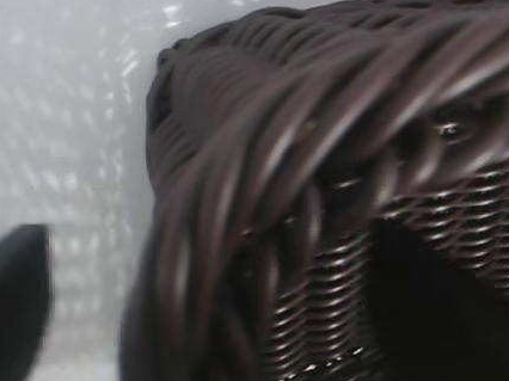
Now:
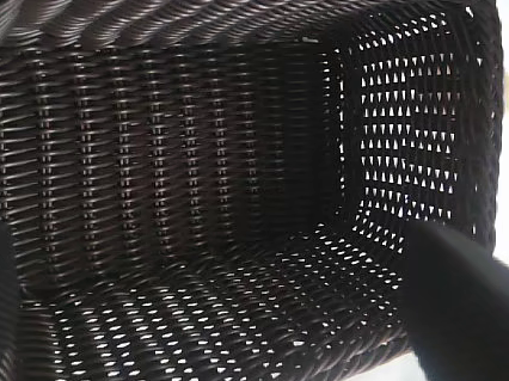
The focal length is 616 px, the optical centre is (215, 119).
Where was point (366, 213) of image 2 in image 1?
out of view
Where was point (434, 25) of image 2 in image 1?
out of view
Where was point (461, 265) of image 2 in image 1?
on the gripper
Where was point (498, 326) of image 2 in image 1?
on the gripper
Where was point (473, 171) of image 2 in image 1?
out of view
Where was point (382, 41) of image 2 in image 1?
out of view
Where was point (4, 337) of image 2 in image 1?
on the gripper
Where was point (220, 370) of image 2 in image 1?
out of view
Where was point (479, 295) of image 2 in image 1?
on the gripper
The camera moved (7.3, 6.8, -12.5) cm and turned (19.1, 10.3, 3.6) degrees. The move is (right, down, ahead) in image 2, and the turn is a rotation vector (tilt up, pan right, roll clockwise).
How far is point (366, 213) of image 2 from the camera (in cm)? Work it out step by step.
Same point in image 1: out of view, so can't triangulate
Estimated depth ~ 37.7 cm
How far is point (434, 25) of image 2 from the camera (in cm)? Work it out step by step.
Same point in image 1: out of view, so can't triangulate
Estimated depth ~ 32.2 cm
